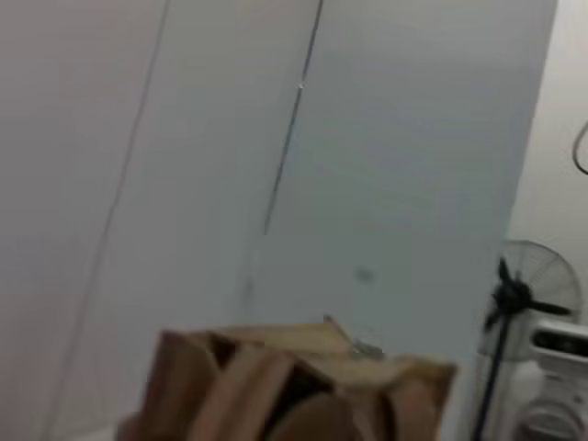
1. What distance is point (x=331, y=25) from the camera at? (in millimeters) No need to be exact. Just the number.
1050
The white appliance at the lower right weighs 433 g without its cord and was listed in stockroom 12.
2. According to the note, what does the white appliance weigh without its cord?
It weighs 433 g without its cord.
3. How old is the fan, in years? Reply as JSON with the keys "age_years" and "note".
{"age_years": null, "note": "The photo can't show how old the fan is."}
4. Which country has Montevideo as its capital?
Montevideo is the capital of Uruguay.
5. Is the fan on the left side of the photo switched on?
The fan is on the right, not the left.
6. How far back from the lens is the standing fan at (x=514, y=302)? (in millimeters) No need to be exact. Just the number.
2474
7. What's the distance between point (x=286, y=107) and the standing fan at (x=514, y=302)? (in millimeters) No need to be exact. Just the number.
1847
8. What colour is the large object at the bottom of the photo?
Brown.
